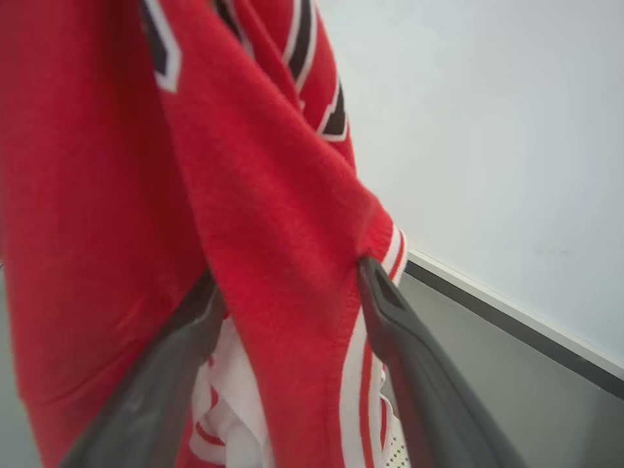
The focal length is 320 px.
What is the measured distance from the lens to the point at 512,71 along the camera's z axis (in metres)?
0.45

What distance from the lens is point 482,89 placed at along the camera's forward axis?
48.7 centimetres

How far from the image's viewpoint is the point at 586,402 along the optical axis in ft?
1.62

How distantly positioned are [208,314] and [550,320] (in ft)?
2.13

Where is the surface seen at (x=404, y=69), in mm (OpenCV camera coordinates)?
(160, -283, 561)

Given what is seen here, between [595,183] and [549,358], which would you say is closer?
[595,183]

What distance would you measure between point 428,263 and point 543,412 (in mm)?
325

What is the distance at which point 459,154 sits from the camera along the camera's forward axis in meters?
0.55

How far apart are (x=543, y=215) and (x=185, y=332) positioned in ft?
1.87

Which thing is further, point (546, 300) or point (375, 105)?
point (375, 105)

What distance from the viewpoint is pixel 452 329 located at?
61.8 cm

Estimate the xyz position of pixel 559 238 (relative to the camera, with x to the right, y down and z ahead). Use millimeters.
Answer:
(384, 6, 483)

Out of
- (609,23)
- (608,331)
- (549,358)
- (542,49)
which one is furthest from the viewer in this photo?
(549,358)

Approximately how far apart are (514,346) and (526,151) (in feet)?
1.19

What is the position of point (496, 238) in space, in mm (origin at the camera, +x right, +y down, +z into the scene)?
(326, 9, 554)

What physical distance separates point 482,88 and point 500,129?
0.07m

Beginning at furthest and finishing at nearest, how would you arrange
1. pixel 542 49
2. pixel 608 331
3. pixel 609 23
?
pixel 608 331 → pixel 542 49 → pixel 609 23

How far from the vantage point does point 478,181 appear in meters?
0.54

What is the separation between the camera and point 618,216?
419 mm

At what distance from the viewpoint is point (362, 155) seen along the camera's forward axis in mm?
697

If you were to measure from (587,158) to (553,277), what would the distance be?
196 millimetres

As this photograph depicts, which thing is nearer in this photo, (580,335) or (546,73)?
(546,73)

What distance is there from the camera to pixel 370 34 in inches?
22.85
